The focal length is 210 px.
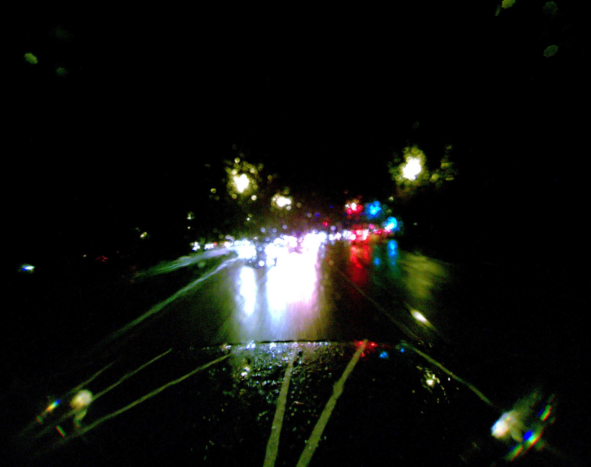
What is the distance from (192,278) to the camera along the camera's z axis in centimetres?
789

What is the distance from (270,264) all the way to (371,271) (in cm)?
530

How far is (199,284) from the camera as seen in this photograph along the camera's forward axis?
7204 mm

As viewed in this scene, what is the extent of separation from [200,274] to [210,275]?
41 cm

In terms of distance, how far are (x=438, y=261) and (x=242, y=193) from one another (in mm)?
22448

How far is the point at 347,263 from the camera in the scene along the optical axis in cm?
1051

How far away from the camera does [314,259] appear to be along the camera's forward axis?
41.7 ft

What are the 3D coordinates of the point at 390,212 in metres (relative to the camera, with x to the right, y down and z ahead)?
(17.18, -4.28, 37.86)

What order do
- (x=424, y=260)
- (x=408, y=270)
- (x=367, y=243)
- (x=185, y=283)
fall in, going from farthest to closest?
(x=367, y=243) > (x=424, y=260) > (x=408, y=270) > (x=185, y=283)

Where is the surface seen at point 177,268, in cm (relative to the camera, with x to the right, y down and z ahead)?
(-391, 107, 679)

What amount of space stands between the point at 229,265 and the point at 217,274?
8.74 ft

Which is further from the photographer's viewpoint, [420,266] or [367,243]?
[367,243]

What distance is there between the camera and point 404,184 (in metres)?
33.4

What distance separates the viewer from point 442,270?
8064mm

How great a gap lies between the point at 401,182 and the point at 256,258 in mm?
26231

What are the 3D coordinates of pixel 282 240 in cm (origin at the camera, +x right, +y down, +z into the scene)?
(-180, 57, 2644)

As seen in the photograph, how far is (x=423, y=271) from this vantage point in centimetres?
793

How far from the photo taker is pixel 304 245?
19.7 meters

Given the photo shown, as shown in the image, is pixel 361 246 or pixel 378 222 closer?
pixel 361 246

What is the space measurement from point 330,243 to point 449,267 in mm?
21289

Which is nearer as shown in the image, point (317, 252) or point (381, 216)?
point (317, 252)

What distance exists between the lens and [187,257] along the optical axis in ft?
63.8

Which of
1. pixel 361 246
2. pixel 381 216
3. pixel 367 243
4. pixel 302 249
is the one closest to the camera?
pixel 302 249
